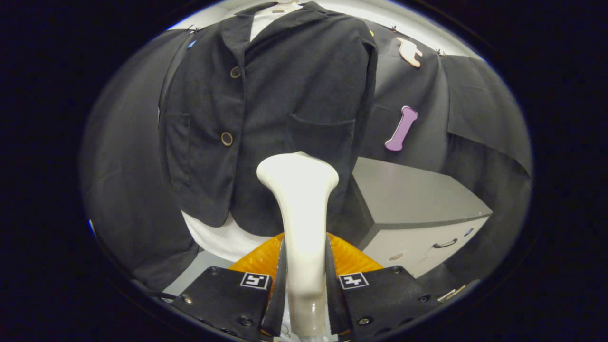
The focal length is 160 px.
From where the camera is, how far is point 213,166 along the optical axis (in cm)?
22.1

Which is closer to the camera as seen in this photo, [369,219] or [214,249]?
[369,219]

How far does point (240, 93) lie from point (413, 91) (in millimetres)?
854

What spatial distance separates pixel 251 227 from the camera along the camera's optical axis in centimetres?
26.4

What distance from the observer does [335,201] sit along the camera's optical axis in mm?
276

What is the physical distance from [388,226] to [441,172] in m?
0.94

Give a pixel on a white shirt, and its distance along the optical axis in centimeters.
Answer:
[223, 239], 29.1 centimeters

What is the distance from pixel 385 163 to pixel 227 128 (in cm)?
43.7

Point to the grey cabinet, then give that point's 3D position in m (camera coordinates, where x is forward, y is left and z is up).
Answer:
[418,199], at (0.261, -0.228, -0.053)

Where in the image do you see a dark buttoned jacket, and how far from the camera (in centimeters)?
[266,109], 19.7 centimeters

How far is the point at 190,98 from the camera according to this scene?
0.18 m

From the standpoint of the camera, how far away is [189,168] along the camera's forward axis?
0.22 meters

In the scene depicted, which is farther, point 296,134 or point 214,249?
point 214,249

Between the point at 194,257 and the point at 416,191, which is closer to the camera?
the point at 416,191

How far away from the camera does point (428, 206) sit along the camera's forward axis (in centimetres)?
24.0

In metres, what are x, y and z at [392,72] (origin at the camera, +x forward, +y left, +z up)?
(0.506, -0.416, 0.596)

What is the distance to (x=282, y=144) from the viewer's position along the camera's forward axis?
0.711 feet

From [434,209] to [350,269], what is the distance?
10.79 inches

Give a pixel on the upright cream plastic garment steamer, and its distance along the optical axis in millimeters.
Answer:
(299, 223), 121 millimeters

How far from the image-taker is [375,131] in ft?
2.23

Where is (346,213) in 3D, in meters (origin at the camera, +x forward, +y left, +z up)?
(0.280, -0.073, -0.077)
